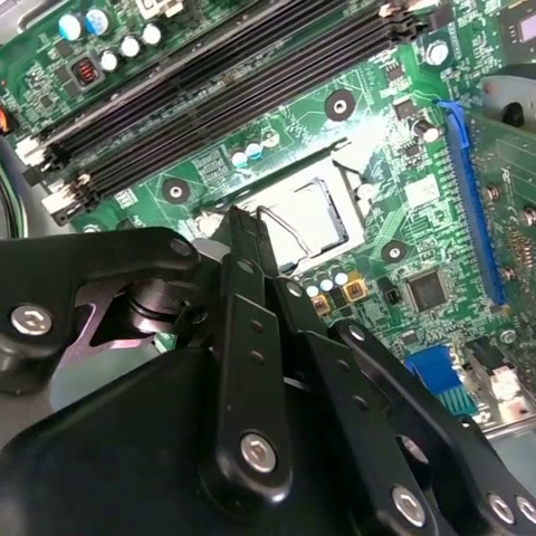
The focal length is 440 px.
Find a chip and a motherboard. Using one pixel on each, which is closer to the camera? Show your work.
Chip: at (428, 293), depth: about 21.9 cm
Motherboard: at (332, 117), depth: about 17.8 cm
Compare the depths: 17.8 < 21.9
Closer to the camera: motherboard
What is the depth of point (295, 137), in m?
0.18
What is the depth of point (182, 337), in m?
0.11
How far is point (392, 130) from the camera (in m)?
0.18
